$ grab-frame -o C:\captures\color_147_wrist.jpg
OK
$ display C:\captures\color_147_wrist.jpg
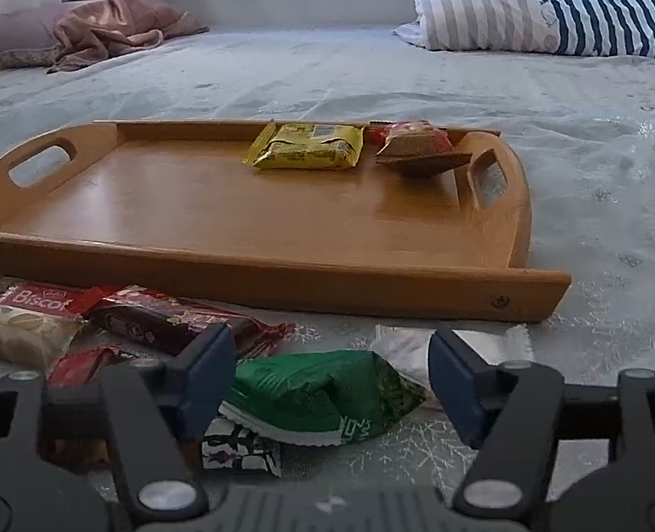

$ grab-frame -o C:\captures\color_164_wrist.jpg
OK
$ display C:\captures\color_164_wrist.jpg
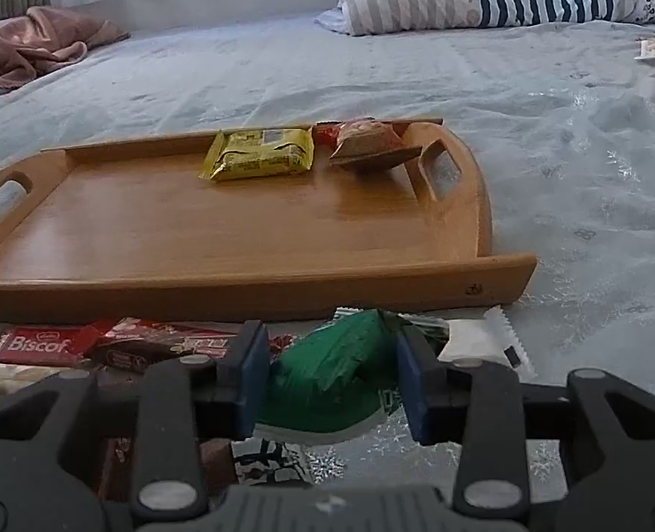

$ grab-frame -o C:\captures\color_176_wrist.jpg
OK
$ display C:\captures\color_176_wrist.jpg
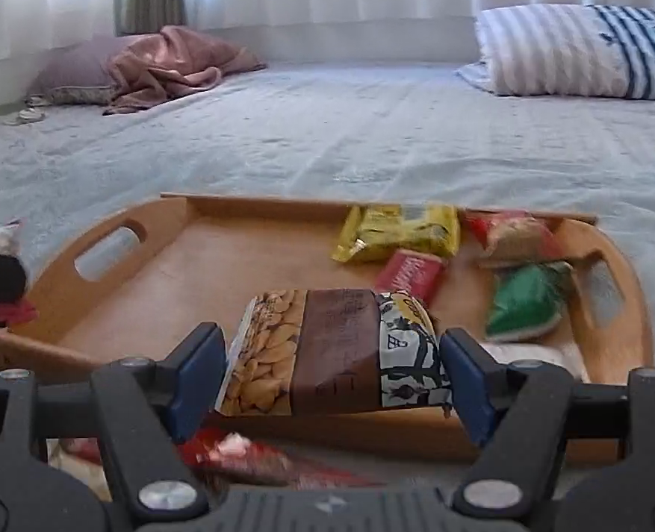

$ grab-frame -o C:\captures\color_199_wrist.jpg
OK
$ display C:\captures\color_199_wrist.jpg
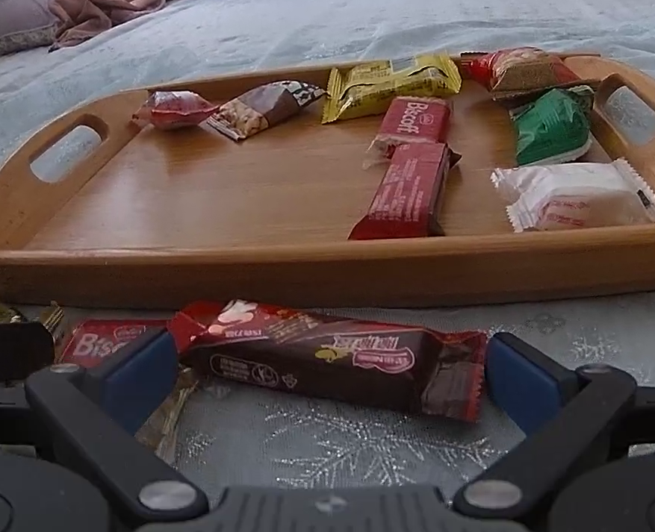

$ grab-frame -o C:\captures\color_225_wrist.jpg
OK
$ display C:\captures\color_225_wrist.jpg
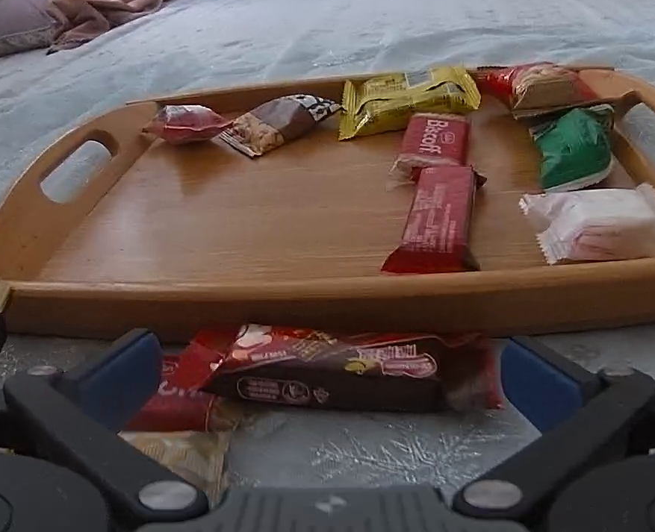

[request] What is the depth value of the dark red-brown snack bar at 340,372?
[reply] Around 16.2 cm
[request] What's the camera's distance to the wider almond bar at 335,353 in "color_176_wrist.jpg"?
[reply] Around 14.2 cm
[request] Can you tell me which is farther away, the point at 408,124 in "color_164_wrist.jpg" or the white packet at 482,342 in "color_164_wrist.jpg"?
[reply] The point at 408,124 in "color_164_wrist.jpg"
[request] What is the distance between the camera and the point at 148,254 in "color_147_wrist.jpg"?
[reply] Around 25.6 cm
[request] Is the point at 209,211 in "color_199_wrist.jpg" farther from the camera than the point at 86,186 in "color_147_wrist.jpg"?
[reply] No
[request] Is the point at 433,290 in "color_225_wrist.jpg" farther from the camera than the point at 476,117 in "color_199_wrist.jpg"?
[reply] No
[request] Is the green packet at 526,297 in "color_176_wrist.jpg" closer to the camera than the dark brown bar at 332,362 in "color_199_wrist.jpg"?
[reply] No
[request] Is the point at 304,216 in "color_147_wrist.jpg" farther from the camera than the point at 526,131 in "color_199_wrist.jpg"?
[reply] Yes
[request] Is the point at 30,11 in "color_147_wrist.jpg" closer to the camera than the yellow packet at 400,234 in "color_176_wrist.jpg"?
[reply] No
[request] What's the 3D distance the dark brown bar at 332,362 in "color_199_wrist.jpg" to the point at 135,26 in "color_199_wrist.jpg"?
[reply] Around 104.9 cm
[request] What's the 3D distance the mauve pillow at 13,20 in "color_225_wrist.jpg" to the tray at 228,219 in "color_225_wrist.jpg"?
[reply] Around 119.9 cm
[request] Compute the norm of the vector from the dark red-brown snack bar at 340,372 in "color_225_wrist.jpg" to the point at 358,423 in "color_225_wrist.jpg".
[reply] Around 1.8 cm
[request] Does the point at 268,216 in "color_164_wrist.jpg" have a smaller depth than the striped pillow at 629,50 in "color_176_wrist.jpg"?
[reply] Yes
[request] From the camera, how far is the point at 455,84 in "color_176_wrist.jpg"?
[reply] Around 126.6 cm
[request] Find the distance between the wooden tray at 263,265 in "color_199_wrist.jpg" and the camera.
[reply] Around 18.8 cm
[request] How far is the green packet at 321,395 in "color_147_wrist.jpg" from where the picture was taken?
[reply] Around 16.6 cm
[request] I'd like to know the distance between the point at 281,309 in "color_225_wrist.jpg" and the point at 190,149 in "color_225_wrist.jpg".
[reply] Around 20.2 cm
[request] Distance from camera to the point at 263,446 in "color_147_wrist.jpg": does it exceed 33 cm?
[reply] No
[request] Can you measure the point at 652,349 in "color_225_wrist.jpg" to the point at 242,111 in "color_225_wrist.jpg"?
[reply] Around 32.4 cm
